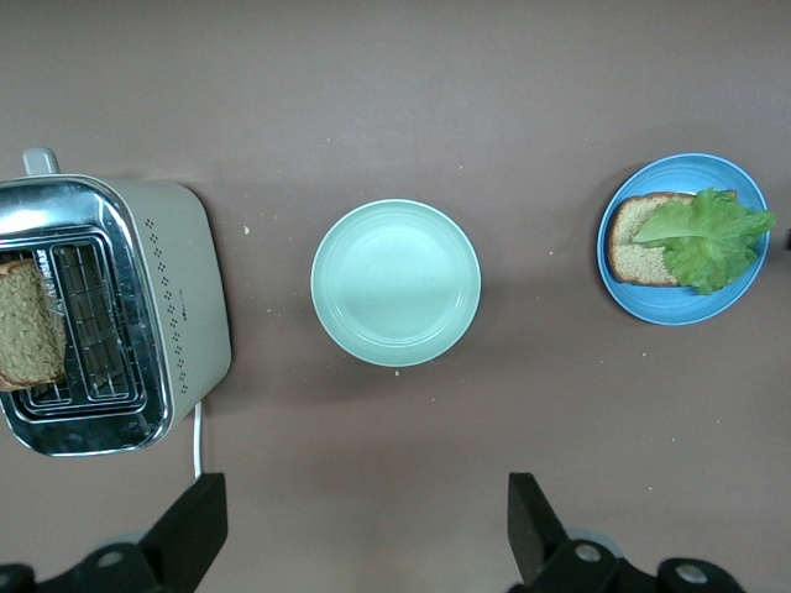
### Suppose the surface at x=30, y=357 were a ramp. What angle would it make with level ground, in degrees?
76

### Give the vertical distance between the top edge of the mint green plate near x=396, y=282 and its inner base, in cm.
1.5

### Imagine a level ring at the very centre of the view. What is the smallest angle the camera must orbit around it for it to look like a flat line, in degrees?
79

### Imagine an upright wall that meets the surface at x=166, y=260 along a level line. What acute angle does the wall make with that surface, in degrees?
1

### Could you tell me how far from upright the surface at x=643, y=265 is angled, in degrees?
87

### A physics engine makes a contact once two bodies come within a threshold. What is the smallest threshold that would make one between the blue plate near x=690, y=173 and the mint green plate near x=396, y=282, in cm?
14.0

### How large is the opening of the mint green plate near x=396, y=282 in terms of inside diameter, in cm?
18.5

